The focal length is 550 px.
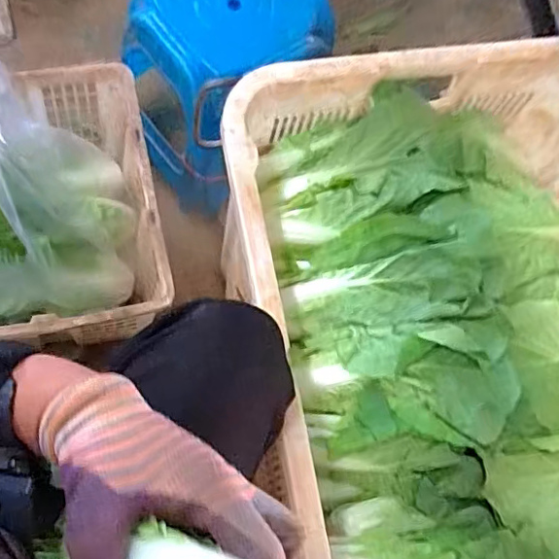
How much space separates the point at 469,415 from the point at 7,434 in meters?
0.463

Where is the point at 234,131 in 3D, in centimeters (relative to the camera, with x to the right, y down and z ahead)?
(-5.5, -14.7, 63.7)

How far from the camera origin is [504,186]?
774 millimetres

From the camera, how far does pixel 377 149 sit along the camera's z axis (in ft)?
2.408

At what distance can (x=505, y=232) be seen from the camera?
713 millimetres

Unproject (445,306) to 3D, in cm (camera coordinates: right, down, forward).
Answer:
(16.6, 3.8, 63.4)

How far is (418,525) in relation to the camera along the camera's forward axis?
0.578 metres

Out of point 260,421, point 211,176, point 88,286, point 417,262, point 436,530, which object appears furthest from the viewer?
point 211,176

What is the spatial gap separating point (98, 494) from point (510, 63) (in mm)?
715

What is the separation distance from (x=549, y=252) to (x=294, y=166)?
30.6cm

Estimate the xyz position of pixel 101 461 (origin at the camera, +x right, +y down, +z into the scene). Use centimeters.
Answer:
(-7.8, 7.9, 22.2)

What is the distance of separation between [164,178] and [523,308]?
574mm

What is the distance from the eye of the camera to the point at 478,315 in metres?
0.640

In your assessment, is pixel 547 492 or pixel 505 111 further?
pixel 505 111

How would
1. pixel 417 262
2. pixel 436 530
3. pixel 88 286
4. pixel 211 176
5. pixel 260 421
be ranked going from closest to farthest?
pixel 260 421
pixel 436 530
pixel 417 262
pixel 88 286
pixel 211 176

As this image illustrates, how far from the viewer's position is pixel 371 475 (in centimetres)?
59.8

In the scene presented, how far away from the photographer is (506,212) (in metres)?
0.730

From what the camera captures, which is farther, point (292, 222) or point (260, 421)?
point (292, 222)

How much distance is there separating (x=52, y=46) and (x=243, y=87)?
0.659 metres

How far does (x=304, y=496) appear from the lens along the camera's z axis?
489mm

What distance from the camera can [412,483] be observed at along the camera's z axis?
1.919 ft

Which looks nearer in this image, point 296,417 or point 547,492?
point 296,417

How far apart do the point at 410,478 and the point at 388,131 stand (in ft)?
1.308
